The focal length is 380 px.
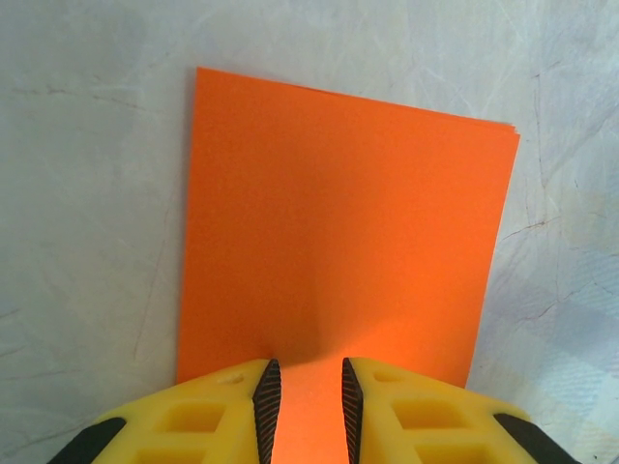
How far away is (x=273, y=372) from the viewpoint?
0.085m

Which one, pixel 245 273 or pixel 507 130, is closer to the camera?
pixel 245 273

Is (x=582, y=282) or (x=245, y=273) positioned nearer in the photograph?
(x=245, y=273)

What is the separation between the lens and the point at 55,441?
0.225 feet

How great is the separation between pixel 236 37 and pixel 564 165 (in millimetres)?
132

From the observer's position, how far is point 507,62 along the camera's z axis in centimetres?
10.2

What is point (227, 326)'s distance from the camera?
3.16 inches

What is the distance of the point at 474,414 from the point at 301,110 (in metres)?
0.062

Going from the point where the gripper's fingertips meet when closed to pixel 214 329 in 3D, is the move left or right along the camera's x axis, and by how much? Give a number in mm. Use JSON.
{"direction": "left", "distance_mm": 19}

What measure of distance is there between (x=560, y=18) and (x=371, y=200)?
0.267 feet

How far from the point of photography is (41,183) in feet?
0.180

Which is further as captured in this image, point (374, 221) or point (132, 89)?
point (374, 221)

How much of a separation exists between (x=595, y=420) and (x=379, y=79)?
0.362 m

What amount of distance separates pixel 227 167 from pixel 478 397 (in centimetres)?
6.2

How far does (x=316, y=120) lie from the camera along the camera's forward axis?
0.249 ft

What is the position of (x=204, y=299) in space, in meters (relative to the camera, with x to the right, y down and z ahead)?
(-0.020, 0.013, 0.075)

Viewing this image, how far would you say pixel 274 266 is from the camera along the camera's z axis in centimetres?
8.2

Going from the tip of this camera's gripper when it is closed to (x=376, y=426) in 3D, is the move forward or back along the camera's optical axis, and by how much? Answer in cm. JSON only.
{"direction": "back", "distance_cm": 3.2}

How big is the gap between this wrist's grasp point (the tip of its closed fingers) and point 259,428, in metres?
0.019

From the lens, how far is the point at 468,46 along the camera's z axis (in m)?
0.093

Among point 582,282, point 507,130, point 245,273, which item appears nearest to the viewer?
point 245,273

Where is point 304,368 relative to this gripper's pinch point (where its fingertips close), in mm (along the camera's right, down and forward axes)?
(-1, 0, 4)

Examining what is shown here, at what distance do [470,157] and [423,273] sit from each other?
3.6 cm

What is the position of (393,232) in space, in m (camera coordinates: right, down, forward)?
(0.023, 0.000, 0.099)

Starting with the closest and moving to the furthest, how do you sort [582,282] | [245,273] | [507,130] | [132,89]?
[132,89] < [245,273] < [507,130] < [582,282]

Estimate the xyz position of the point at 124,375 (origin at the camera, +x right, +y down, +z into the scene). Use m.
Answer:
(-0.034, 0.027, 0.072)

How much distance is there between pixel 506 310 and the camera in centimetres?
15.2
